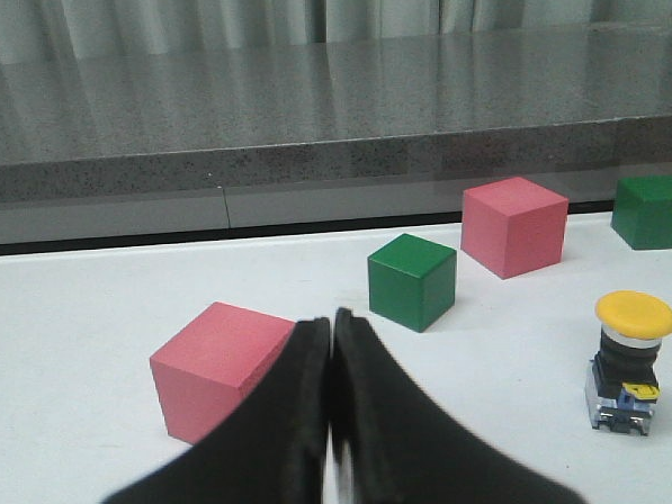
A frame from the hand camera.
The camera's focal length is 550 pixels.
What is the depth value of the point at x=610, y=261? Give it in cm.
About 47.2 cm.
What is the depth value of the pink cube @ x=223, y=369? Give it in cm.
About 29.4 cm.
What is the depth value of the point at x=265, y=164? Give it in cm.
About 51.0 cm.
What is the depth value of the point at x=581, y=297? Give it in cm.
About 43.0 cm.
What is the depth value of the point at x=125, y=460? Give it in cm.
About 32.0 cm.
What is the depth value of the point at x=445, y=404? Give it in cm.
About 34.2 cm.
